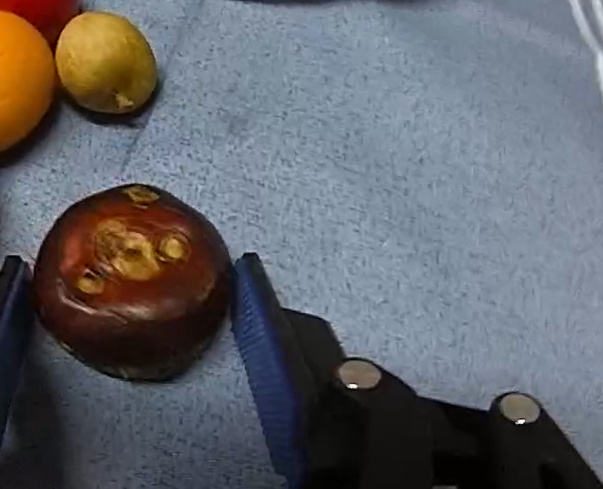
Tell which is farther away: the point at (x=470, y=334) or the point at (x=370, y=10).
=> The point at (x=370, y=10).
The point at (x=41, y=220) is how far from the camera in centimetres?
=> Around 12.4 cm.
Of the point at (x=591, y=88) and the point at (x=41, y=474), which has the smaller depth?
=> The point at (x=41, y=474).
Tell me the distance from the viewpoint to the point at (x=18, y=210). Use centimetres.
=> Around 12.4 cm.
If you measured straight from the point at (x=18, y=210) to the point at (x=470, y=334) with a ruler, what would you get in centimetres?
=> Around 11.5 cm.
